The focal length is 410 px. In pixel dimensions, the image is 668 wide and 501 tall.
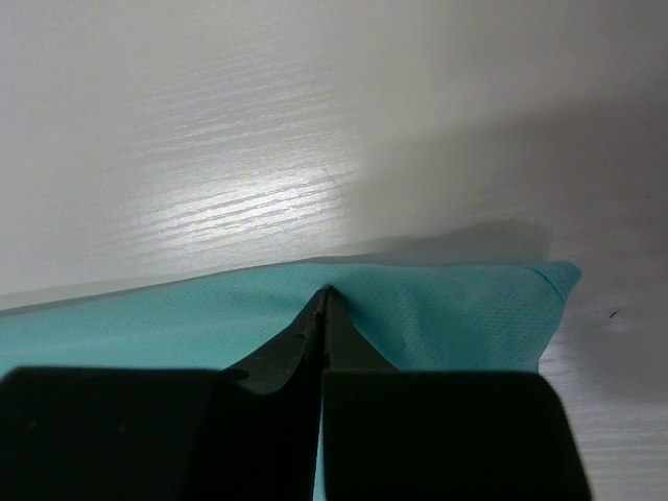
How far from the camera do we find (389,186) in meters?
0.138

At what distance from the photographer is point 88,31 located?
0.458 ft

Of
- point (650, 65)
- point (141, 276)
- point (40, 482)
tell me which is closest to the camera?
point (40, 482)

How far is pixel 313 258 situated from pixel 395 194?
0.037m

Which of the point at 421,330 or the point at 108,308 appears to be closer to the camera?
the point at 421,330

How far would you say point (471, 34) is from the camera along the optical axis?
0.401 feet

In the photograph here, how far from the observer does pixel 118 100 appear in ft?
0.475

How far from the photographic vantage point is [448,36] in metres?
0.123

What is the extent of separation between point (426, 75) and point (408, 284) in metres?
0.067

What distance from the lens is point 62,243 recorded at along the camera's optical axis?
16.4cm

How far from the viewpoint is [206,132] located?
0.143 meters

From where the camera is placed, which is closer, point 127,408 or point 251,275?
point 127,408

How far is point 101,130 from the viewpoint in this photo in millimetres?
149

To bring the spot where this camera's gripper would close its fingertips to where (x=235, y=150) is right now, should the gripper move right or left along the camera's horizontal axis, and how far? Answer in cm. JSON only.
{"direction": "left", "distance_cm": 3.2}

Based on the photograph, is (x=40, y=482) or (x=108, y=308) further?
(x=108, y=308)

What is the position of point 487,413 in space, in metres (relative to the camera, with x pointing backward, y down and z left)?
(-0.032, 0.013, -0.011)

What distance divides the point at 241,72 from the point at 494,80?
0.081m

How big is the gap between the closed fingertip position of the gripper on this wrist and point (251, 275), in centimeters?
3.0

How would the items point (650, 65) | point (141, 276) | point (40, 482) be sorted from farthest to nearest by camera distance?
1. point (141, 276)
2. point (650, 65)
3. point (40, 482)

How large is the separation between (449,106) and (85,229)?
14.4 centimetres

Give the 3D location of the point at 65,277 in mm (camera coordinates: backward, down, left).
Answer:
(-168, 12, 116)

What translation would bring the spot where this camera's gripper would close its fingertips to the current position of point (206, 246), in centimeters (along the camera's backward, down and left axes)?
(-0.6, -1.9, 4.6)

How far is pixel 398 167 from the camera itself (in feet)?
0.447

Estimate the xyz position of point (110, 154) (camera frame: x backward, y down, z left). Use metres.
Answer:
(-0.151, -0.034, 0.087)

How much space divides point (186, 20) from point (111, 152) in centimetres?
5.5

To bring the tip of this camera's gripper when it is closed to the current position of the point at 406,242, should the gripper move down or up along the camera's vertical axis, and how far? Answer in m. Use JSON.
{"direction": "up", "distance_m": 0.021}

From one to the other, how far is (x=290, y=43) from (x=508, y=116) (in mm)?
73
